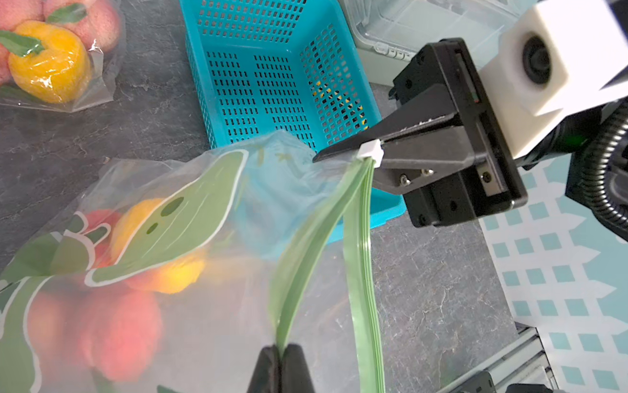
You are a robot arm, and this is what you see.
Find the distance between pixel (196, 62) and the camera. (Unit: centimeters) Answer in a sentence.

The distance from the camera to pixel (196, 62) is 33.1 cm.

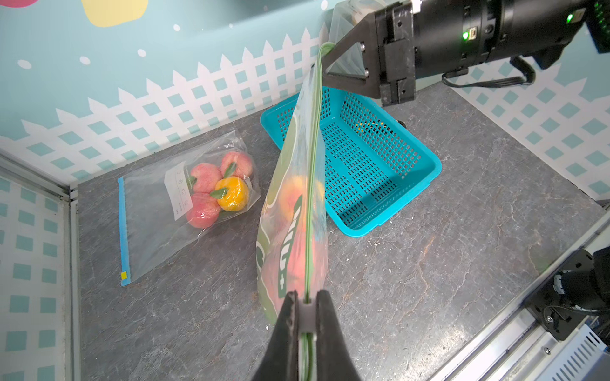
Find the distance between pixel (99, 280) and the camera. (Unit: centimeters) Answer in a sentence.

The distance from the camera to pixel (99, 280) is 43.7 cm.

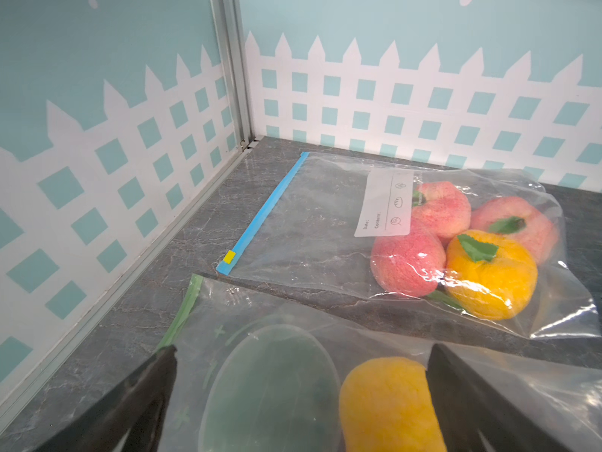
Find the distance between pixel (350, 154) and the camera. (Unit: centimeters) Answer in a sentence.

The distance from the camera to pixel (350, 154) is 44.1 cm.

